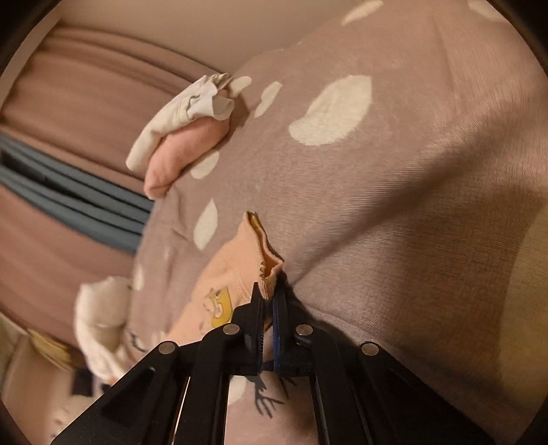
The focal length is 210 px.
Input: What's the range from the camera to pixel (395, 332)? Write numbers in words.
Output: seven centimetres
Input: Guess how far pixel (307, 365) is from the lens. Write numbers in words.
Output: seven centimetres
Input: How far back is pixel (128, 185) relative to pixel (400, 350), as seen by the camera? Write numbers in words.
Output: eighty-nine centimetres
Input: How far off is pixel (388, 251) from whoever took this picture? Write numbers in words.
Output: nine centimetres
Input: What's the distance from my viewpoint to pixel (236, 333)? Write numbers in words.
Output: eight centimetres
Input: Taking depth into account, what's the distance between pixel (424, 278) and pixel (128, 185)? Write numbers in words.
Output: one hundred twenty-nine centimetres
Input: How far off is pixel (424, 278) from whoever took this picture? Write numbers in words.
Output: seven centimetres
